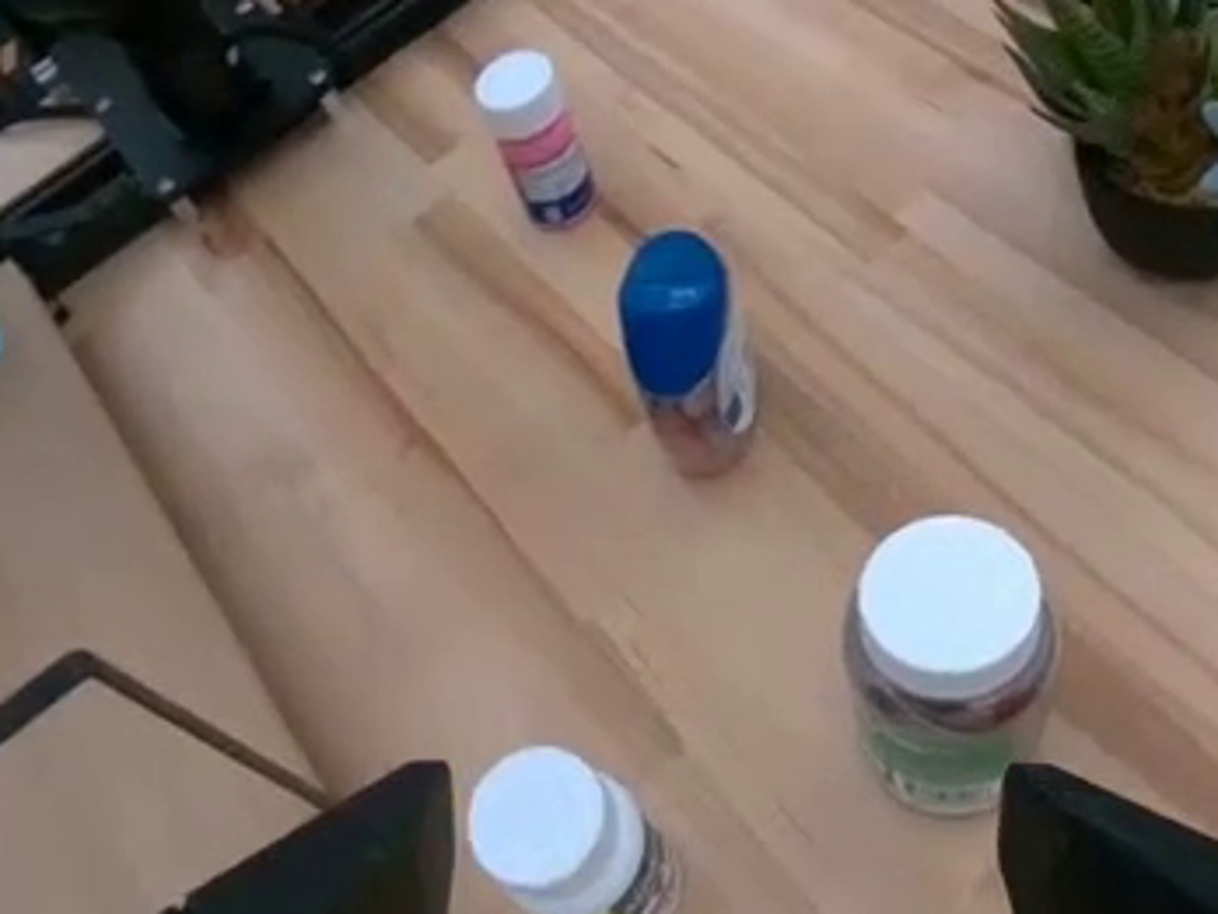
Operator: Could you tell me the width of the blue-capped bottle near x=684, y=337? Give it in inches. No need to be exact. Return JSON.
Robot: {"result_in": 2}
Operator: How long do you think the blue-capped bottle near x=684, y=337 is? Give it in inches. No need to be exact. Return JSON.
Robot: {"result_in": 4}
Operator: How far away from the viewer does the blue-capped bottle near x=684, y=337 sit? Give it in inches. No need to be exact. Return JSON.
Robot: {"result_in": 17}
